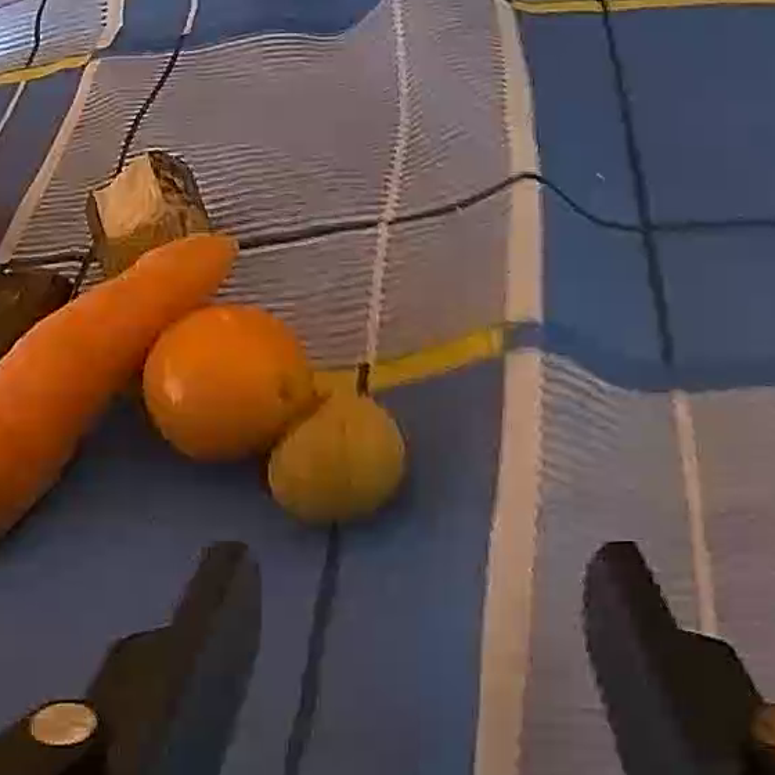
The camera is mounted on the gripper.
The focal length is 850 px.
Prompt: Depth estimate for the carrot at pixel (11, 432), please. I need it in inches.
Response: about 6.7 inches

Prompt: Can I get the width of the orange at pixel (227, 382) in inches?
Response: about 1.4 inches

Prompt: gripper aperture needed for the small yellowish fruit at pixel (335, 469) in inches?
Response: about 1.1 inches

